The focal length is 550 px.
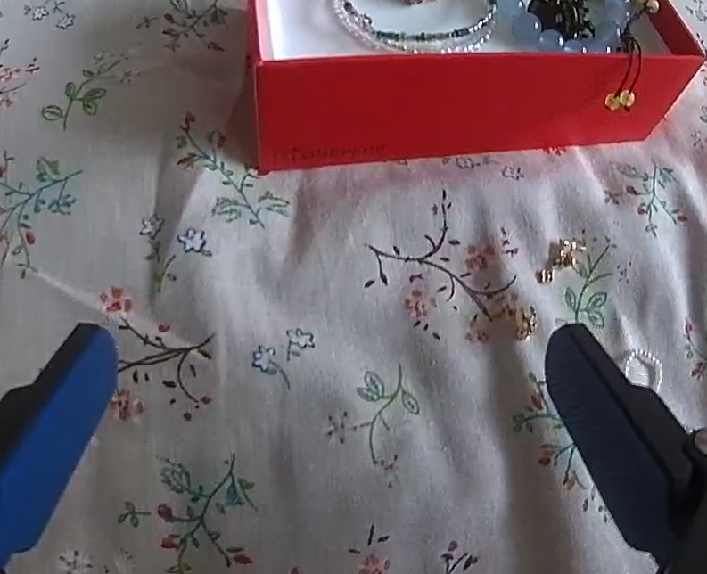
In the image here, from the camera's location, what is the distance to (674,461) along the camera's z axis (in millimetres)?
70

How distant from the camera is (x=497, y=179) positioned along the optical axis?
203 mm

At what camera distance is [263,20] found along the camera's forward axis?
0.171 m

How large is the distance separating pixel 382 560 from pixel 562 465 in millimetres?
65

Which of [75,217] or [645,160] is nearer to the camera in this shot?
[75,217]

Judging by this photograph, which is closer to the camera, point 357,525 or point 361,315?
point 357,525

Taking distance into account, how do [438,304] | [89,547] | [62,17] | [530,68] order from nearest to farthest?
[89,547] → [530,68] → [438,304] → [62,17]

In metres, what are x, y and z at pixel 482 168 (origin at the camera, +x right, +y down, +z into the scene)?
(0.051, -0.045, 0.206)

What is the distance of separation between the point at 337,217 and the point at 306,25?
0.071 meters

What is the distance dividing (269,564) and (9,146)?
182mm

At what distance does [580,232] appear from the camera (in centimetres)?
20.0

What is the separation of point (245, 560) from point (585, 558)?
0.350 feet

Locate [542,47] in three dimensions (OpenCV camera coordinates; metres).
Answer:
(0.074, -0.089, 0.187)

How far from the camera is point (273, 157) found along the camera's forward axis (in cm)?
19.1

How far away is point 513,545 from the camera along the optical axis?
15.7cm

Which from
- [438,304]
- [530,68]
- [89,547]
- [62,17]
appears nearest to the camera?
[89,547]

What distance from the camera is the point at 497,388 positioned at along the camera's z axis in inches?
7.00

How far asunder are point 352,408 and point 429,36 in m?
0.127

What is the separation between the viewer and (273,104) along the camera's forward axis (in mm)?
164

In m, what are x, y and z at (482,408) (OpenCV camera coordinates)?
(0.042, 0.041, 0.175)

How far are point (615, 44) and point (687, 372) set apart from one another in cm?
13.3

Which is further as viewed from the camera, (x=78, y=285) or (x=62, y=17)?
(x=62, y=17)

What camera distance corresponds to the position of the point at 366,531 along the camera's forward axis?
0.153 m
